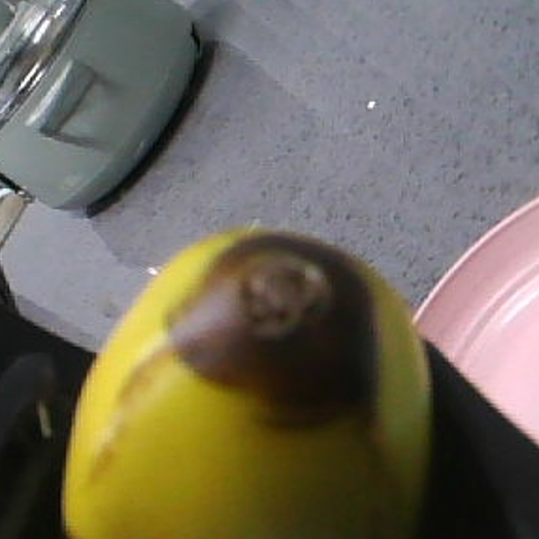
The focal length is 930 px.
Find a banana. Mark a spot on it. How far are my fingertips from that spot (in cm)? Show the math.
Where the fingertips would meet: pixel (232, 419), depth ≈ 11.7 cm
Banana: pixel (245, 468), depth ≈ 7.5 cm
Ahead = object depth - fingertip depth = 7.5 - 11.7 = -4.2 cm
Right of the fingertips ≈ 0.0 cm
Down from the fingertips ≈ -0.7 cm
Straight-line distance = √(ahead² + right² + down²) = √((-4.2)² + 0.0² + (-0.7)²) = 4.3 cm
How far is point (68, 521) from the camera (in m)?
0.08
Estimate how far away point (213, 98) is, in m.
0.84
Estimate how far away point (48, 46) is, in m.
0.84
